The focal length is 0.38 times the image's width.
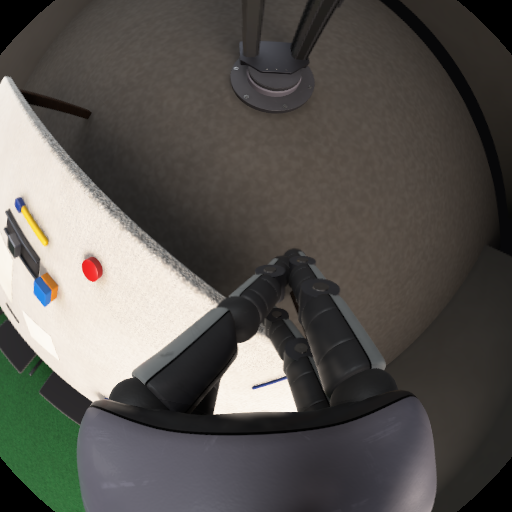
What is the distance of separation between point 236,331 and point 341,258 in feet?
4.162

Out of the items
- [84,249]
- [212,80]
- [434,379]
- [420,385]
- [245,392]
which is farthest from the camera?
[420,385]

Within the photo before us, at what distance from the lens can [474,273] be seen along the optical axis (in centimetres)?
129.5

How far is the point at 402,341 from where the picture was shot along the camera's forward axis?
1586 millimetres

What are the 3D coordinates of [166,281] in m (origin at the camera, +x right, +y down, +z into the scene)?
(-0.172, 0.049, 0.348)

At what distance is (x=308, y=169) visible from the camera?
3.303ft

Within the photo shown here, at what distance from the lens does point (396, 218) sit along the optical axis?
112.1 cm

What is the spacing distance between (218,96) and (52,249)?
3.517 feet

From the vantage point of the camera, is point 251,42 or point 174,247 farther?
point 174,247

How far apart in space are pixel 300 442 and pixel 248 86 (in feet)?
4.003

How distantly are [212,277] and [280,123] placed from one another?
1.004m

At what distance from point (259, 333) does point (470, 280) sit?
2723 mm

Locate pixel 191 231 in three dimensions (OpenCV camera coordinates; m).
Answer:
(-0.377, -0.143, 1.099)

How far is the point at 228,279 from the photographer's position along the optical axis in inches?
47.77

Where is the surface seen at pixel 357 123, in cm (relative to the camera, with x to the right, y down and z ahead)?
(62.7, -81.8, 90.4)

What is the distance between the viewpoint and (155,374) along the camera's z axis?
38 millimetres

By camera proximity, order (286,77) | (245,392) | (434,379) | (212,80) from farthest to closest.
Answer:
(434,379) > (212,80) > (286,77) > (245,392)

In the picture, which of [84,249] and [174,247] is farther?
[174,247]

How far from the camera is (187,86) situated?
0.792m

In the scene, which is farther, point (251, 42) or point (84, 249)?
point (251, 42)

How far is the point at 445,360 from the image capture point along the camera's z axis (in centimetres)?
113.1

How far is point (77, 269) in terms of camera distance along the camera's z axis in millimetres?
329

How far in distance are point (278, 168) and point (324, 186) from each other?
11.32 inches
